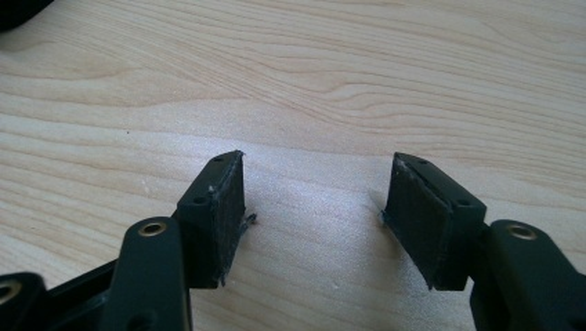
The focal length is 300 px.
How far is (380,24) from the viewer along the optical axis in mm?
160

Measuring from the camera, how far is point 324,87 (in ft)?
0.45

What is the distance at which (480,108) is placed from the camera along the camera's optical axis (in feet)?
0.43

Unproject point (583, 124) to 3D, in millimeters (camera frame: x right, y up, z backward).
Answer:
(123, 17, -126)

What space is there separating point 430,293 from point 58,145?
148 mm

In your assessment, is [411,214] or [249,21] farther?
[249,21]

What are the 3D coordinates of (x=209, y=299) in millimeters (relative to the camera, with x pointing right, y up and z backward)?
(-26, -41, -92)

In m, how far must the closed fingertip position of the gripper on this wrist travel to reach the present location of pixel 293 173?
0.009

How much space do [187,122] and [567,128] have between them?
6.27 inches

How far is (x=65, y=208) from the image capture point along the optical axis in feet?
0.35

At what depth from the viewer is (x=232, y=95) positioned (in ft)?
0.44

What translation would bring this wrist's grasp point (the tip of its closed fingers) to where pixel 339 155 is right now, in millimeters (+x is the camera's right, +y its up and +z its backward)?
(9, 11, -6)

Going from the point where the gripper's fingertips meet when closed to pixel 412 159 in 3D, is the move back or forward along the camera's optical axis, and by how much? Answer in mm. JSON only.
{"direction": "back", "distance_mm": 26}

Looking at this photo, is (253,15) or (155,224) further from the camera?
(253,15)

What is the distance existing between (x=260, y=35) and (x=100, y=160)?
9.6 cm

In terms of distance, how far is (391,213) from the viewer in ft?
0.33

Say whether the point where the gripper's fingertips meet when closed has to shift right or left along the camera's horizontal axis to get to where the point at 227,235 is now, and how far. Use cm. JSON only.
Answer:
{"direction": "left", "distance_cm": 2.5}

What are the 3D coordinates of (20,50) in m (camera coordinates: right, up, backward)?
(-0.135, 0.057, -0.148)

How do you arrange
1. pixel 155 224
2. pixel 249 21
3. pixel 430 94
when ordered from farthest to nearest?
pixel 249 21, pixel 430 94, pixel 155 224

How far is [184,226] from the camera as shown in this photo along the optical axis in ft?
0.22

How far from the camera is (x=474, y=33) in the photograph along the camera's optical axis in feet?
0.51

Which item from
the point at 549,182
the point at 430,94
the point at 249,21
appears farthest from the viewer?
the point at 249,21

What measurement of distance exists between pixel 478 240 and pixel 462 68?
0.11 meters

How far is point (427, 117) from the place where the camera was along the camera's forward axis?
12.8 cm

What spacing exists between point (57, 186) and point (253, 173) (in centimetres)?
7.3

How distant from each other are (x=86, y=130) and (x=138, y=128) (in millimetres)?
22

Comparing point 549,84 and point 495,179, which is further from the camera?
point 549,84
